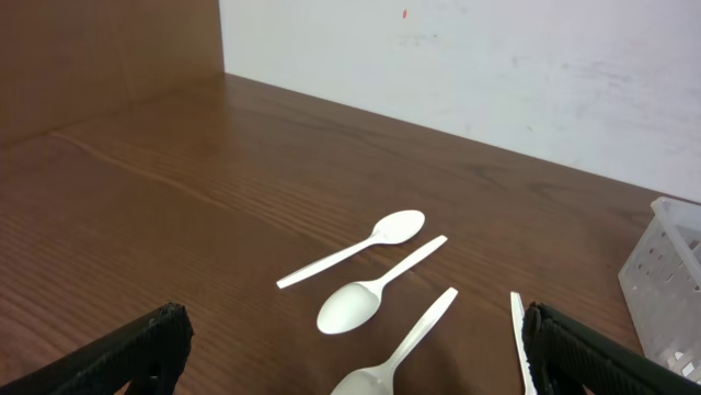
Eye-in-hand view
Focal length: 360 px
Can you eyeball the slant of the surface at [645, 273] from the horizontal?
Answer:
About 82°
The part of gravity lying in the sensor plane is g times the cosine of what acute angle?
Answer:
About 35°
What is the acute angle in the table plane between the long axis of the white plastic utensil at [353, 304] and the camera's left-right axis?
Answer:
About 41°
